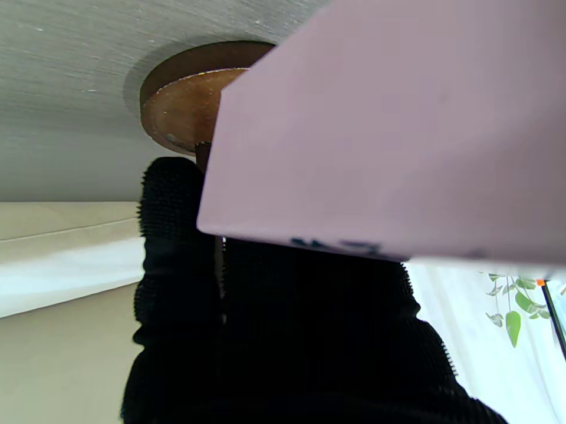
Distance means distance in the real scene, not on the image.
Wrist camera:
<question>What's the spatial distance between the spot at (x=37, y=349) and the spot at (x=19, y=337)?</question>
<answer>I get 2.1 centimeters.</answer>
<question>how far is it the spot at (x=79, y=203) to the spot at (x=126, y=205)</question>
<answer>Around 4.7 centimeters.</answer>
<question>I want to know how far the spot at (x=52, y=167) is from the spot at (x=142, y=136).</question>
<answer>9.4 centimeters</answer>
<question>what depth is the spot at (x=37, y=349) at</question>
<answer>Depth: 34.8 centimeters.</answer>
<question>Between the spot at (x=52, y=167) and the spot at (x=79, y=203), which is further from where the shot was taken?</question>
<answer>The farther one is the spot at (x=79, y=203).</answer>
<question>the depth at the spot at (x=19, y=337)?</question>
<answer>It's roughly 34.7 centimeters from the lens.</answer>
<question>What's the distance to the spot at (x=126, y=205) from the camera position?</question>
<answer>41.3 centimeters, roughly.</answer>
